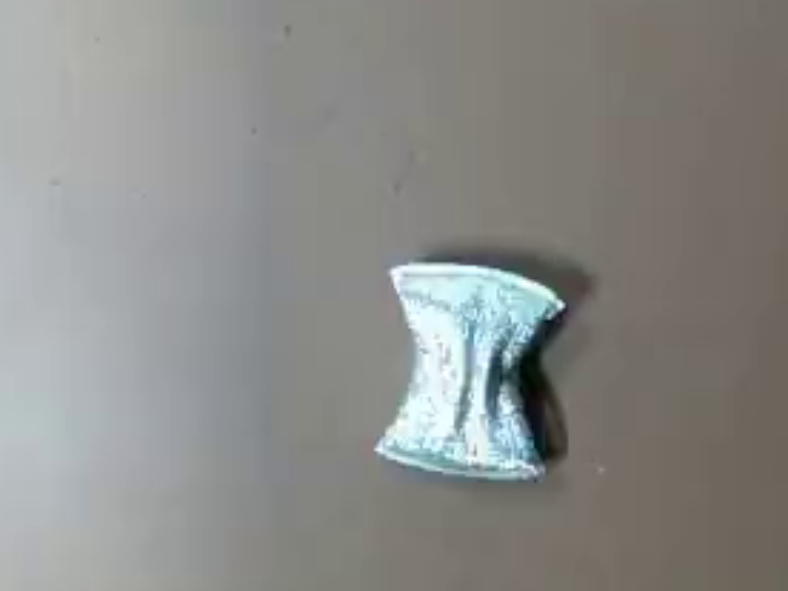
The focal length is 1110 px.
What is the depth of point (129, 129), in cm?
60.9
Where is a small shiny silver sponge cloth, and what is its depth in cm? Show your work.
Pixel: (478, 318)
Edge pixels: (459, 474), (480, 266)
Size in the image = sqrt((480 - 459)^2 + (474 - 266)^2) = 209 px
Actual size: about 11.9 cm
Distance = focal length * actual size / size in the image = 1110 * 11.9 / 209 = 63.2 cm
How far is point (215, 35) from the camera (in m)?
0.598
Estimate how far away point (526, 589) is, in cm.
65.3
